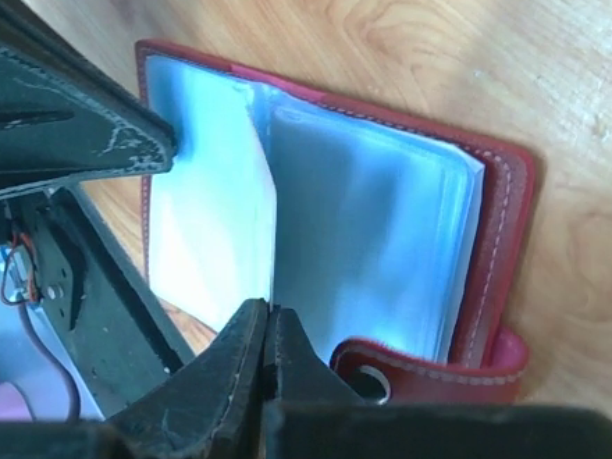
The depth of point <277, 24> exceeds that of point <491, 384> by 4.6 cm.
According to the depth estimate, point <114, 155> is 19.9 cm from the camera.
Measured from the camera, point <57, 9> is 27.2 cm away.
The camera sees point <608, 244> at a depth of 11.4 cm.
